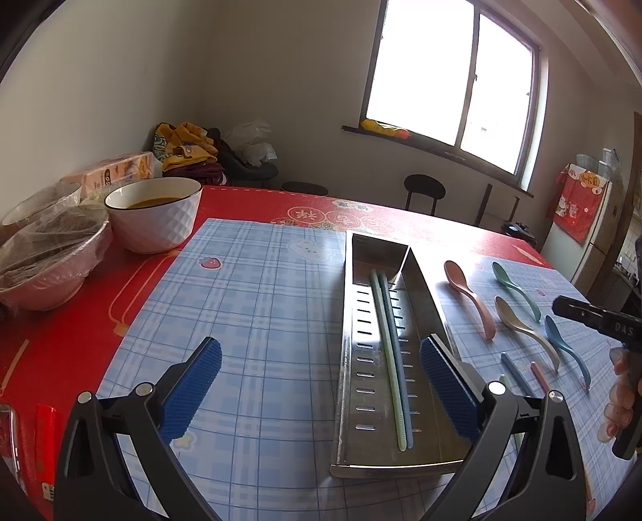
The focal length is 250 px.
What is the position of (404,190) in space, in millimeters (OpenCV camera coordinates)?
(485, -432, 1306)

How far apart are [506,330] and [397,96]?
1.409m

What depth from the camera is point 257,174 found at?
3.082 ft

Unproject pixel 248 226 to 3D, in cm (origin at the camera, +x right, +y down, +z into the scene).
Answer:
(-11.2, -6.5, 38.0)

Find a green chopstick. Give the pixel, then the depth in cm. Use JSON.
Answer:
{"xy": [391, 357], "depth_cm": 19.8}

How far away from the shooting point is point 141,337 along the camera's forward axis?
0.550 feet

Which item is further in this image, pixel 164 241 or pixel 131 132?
pixel 131 132

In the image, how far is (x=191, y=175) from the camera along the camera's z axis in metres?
0.621

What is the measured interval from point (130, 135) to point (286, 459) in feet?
2.962

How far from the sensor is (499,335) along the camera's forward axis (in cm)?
24.3

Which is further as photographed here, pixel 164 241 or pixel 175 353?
pixel 164 241

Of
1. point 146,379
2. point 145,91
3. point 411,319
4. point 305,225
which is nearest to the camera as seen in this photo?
point 146,379

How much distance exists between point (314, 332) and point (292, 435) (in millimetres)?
100

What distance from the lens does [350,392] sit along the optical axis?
16.7 centimetres

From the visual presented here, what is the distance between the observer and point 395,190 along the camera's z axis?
130.1cm

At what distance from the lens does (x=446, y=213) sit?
139.7cm

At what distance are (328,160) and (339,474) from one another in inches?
50.61

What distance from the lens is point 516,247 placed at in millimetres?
599
